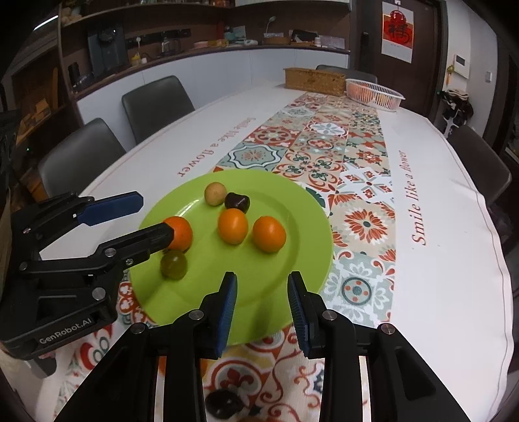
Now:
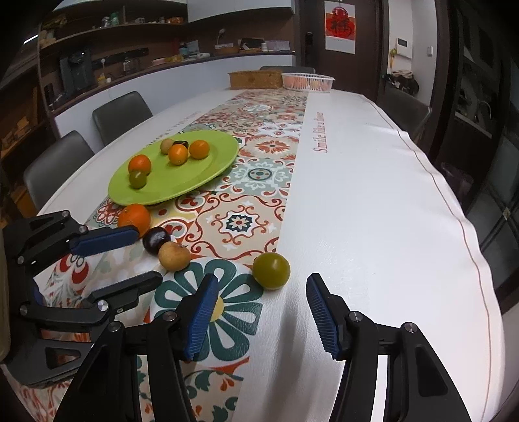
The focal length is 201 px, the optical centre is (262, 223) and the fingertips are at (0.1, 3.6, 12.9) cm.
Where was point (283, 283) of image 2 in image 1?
out of view
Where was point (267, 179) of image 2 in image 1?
[365, 303]
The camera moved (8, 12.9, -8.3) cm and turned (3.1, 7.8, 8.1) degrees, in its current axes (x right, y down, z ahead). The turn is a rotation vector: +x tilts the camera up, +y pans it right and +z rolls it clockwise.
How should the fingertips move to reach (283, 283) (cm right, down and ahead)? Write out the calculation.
Same point in image 1: out of view, so can't triangulate
Estimated depth ≈ 14.1 cm
Right of the camera ≈ 1.6 cm
Down from the camera ≈ 4.4 cm
Offset = (right, down, depth) - fingertips = (1.6, 4.4, 14.1) - (0.1, 3.6, 12.9) = (1.5, 0.8, 1.2) cm
Is that point where the fingertips would close? maybe
